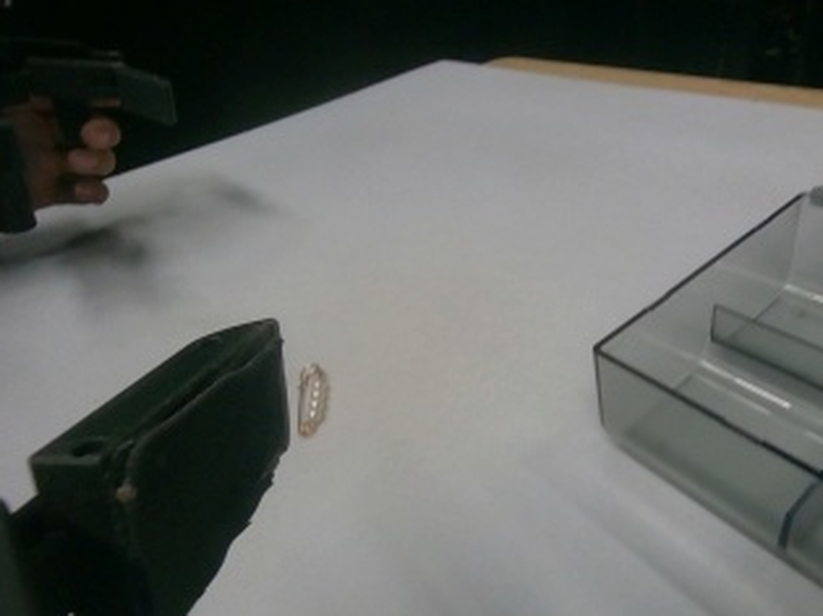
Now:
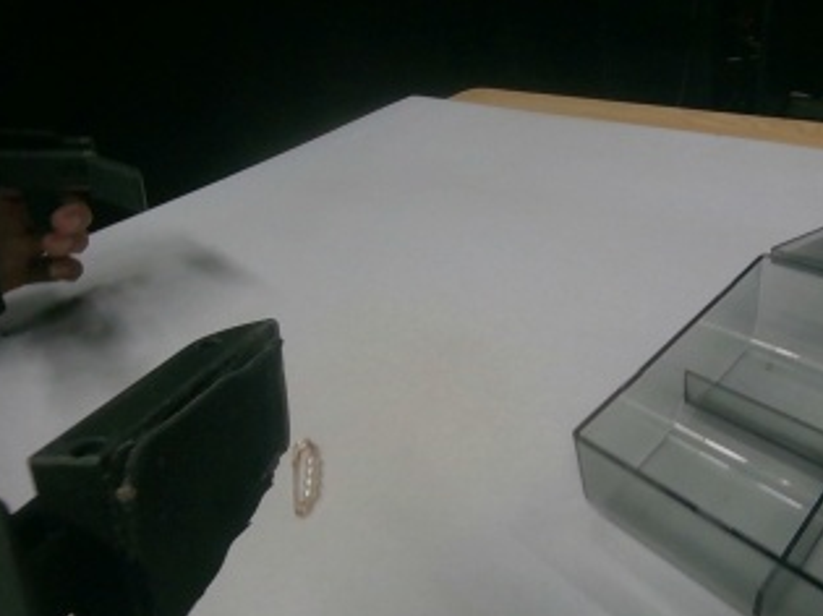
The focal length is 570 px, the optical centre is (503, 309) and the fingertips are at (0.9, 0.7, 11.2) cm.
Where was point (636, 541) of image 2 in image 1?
[655, 474]
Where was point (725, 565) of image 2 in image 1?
[746, 498]
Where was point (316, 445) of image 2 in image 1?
[324, 371]
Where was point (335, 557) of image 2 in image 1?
[336, 477]
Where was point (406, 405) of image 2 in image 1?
[418, 338]
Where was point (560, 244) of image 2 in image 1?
[587, 195]
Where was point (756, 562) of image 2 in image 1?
[790, 480]
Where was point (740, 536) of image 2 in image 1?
[776, 450]
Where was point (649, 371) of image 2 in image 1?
[679, 293]
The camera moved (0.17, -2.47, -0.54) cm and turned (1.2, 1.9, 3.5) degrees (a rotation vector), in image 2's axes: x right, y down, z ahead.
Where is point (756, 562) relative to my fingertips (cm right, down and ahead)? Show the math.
Match in image 1: (790, 480)
Lens distortion: small
Without the rotation = (790, 480) rotated by (-1.2, -1.9, -3.5) degrees = (778, 473)
Disparity in y = 473 - 562 = -89 px
Pixels from centre = 473 - 309 = 164 px
Depth = (focal length · move down - pixels from centre · move ahead) / disparity = (570 · (-2.47) - 164 · (-0.54)) / (-89) = (-1407.9 - (-88.56)) / (-89) = -1319.34 / (-89) = 14.8 cm
Right of the camera = (x - centre x) · depth / focal length = (756 - 503) · 14.8 / 570 = 6.6 cm
Down from the camera = (y - centre y) · depth / focal length = (562 - 309) · 14.8 / 570 = 6.6 cm
Offset = (right, down, depth) - fingertips = (6.6, 6.6, 14.8) - (0.9, 0.7, 11.2) = (5.7, 5.9, 3.6) cm
Between the fingers? no
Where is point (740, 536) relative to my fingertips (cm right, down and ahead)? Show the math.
Match in image 1: (776, 450)
Lens distortion: small
Without the rotation = (776, 450) rotated by (-1.2, -1.9, -3.5) degrees = (763, 444)
Disparity in y = 444 - 536 = -92 px
Pixels from centre = 444 - 309 = 135 px
Depth = (focal length · move down - pixels from centre · move ahead) / disparity = (570 · (-2.47) - 135 · (-0.54)) / (-92) = (-1407.9 - (-72.9)) / (-92) = -1335 / (-92) = 14.5 cm
Right of the camera = (x - centre x) · depth / focal length = (740 - 503) · 14.5 / 570 = 6.0 cm
Down from the camera = (y - centre y) · depth / focal length = (536 - 309) · 14.5 / 570 = 5.8 cm
Offset = (right, down, depth) - fingertips = (6.0, 5.8, 14.5) - (0.9, 0.7, 11.2) = (5.1, 5.1, 3.3) cm
Between the fingers? no
